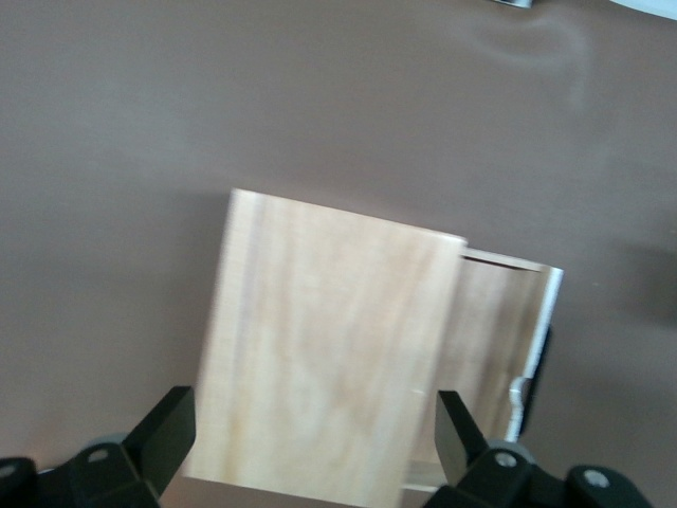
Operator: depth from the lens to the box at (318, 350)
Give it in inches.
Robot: Its depth is about 18.2 inches.
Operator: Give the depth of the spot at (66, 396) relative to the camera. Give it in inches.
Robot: 26.9 inches or so.
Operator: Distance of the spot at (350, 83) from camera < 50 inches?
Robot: yes
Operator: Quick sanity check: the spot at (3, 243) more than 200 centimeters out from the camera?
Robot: no
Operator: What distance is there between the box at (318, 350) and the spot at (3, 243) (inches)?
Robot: About 22.1 inches.
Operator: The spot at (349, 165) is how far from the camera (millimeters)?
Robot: It's about 649 millimeters away.
